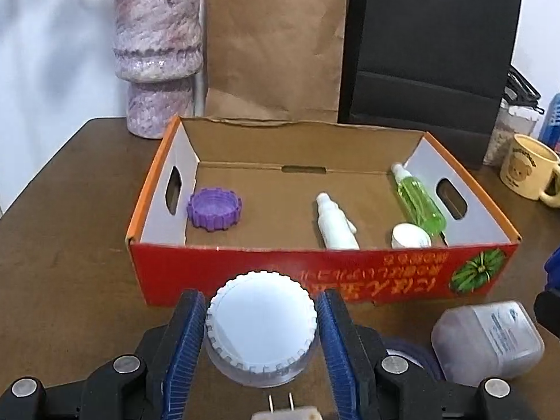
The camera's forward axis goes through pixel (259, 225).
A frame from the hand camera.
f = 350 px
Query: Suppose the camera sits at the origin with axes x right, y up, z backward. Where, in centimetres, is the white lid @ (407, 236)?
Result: (14.8, -3.1, -33.2)
